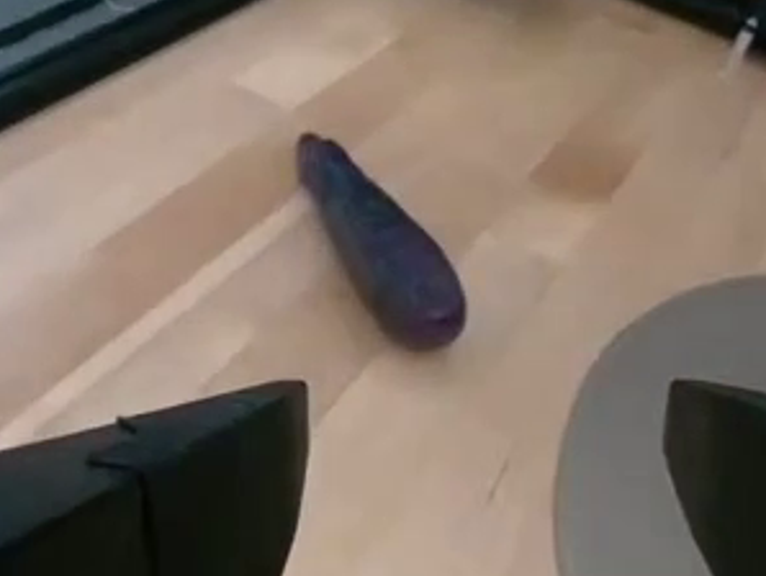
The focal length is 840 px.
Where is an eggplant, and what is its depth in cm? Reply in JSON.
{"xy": [399, 271], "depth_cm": 36.6}
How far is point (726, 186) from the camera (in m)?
0.522
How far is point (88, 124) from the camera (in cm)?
45.7
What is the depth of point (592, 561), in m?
0.316
